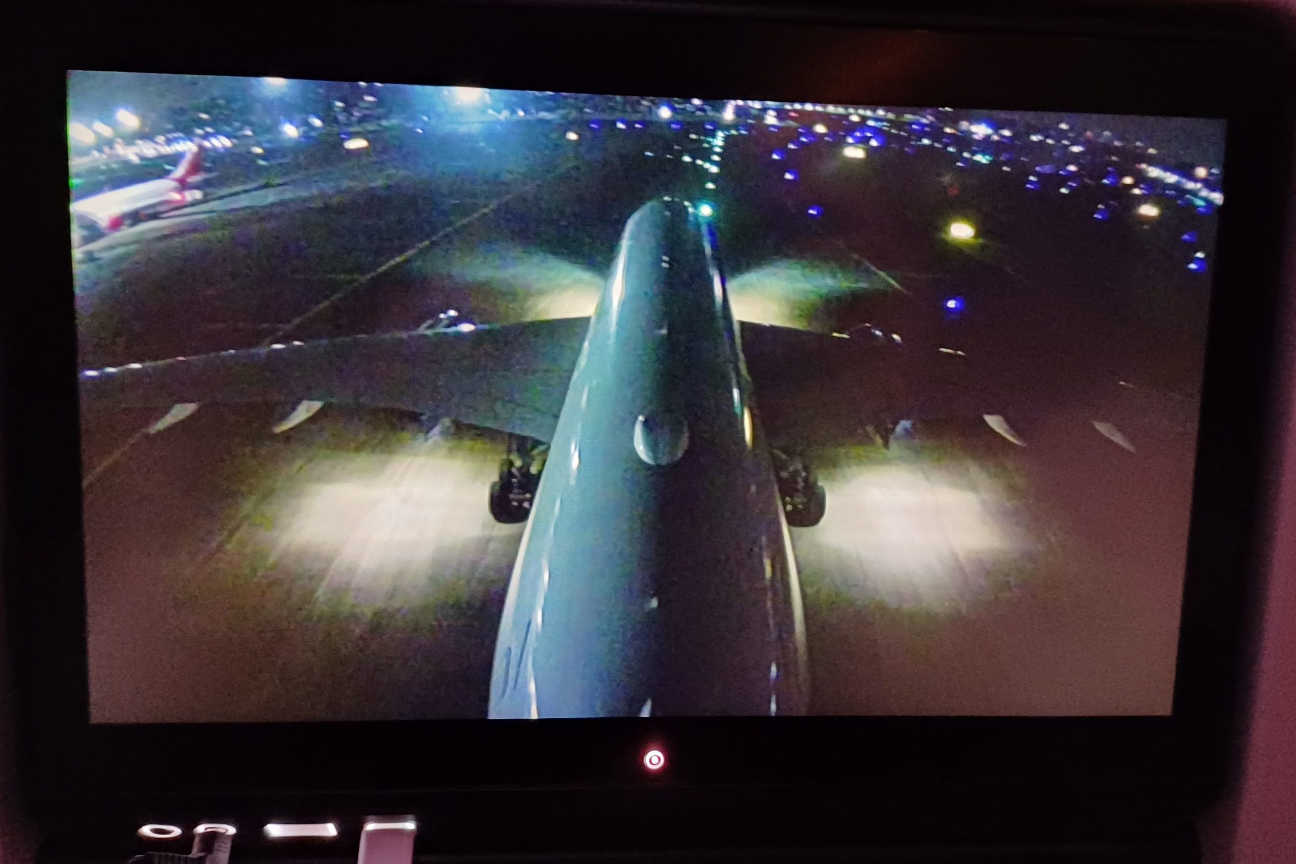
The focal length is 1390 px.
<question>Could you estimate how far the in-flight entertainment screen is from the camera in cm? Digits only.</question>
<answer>31.9</answer>
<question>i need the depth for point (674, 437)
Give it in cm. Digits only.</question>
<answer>32.0</answer>
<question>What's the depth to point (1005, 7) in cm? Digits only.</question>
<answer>32.3</answer>
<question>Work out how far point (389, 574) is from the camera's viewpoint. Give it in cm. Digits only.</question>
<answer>31.7</answer>
